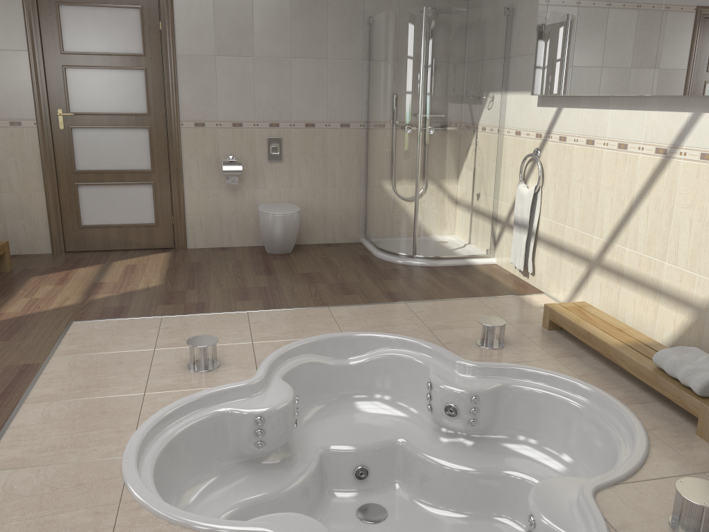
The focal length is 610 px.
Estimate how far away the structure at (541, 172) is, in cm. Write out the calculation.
Endpoints: (538, 148), (538, 188)
True size ≈ 28.1 cm
Apparent size = 188 − 148 = 40 px
Depth = focal length × true size ÷ apparent size = 610 × 28.1 ÷ 40 = 428.5 cm
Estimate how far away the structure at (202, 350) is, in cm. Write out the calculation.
Endpoints: (202, 334), (202, 371)
True size ≈ 17.9 cm
Apparent size = 371 − 334 = 37 px
Depth = focal length × true size ÷ apparent size = 610 × 17.9 ÷ 37 = 295.1 cm
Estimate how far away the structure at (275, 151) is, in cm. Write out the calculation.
Endpoints: (274, 137), (274, 161)
True size ≈ 20.4 cm
Apparent size = 161 − 137 = 24 px
Depth = focal length × true size ÷ apparent size = 610 × 20.4 ÷ 24 = 518.5 cm
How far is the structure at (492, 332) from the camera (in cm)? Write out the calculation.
Endpoints: (491, 316), (491, 349)
True size ≈ 17.6 cm
Apparent size = 349 − 316 = 33 px
Depth = focal length × true size ÷ apparent size = 610 × 17.6 ÷ 33 = 325.3 cm
